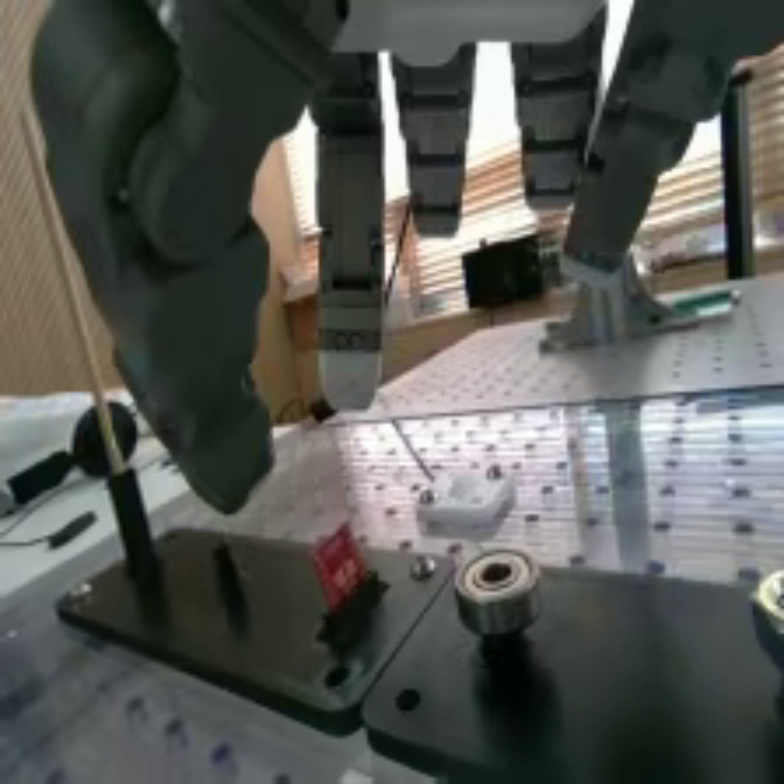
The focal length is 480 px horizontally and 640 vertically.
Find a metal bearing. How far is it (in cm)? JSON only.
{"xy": [498, 593], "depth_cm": 12.5}
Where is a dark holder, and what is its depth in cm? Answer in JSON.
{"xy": [355, 610], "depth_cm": 16.3}
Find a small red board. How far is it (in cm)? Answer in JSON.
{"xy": [337, 565], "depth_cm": 16.7}
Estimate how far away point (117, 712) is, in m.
0.17
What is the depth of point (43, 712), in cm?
17.6
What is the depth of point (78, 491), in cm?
79.9
